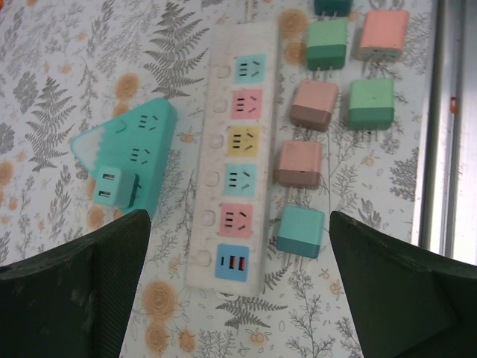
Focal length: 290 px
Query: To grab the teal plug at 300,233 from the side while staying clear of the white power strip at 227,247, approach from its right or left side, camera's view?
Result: right
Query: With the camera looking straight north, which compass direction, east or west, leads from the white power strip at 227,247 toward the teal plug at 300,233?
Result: east
